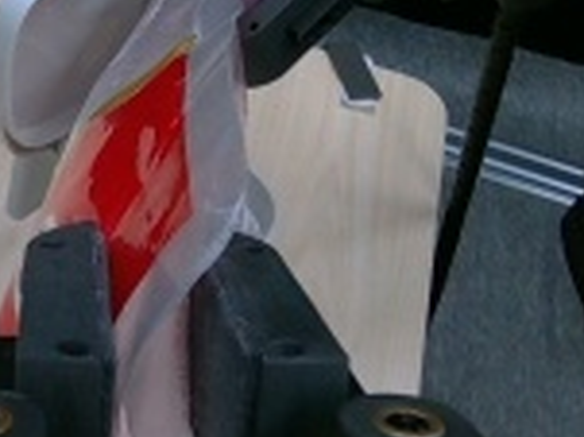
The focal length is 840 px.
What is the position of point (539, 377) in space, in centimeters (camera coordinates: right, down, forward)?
(32.5, 21.8, 122.9)

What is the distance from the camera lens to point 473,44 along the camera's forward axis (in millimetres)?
1533

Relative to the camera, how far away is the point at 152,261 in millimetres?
107

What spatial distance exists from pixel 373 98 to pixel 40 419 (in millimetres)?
463

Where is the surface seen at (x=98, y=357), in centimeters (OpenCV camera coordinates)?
(-1.9, 1.4, 8.1)

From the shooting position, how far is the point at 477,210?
54.04 inches

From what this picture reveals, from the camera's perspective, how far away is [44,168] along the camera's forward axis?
33.1cm

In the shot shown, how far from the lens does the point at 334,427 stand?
8.0cm

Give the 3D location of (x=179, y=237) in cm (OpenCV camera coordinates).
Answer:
(-1.4, 0.2, 10.5)

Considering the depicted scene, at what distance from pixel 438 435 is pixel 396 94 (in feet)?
1.531

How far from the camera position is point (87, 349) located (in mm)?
83

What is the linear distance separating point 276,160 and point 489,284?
0.877 m

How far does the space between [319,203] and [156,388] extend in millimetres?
366

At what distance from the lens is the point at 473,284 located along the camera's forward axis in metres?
1.287

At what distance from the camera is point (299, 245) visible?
44.7 cm

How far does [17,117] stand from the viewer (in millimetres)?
277

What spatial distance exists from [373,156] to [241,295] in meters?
0.408
